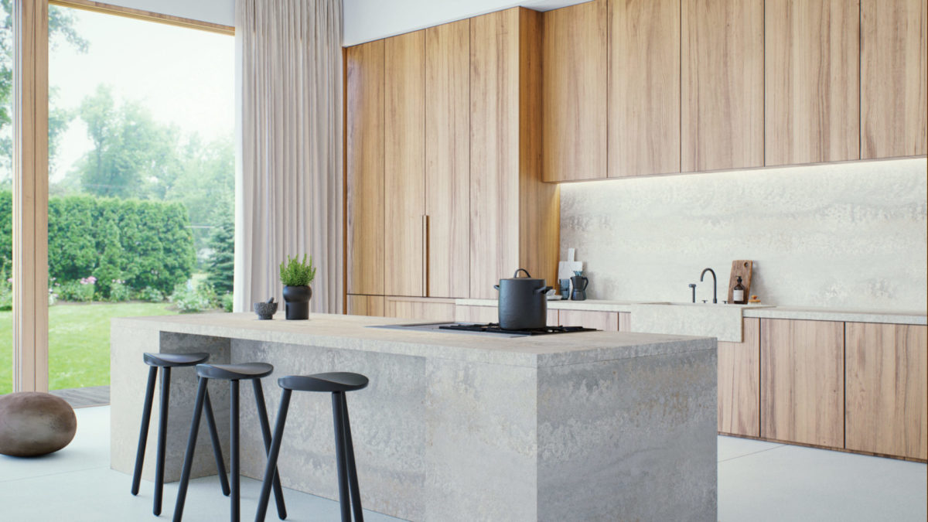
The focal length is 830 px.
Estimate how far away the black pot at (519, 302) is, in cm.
296.9
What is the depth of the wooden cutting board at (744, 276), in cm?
535.9
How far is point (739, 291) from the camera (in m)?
5.26
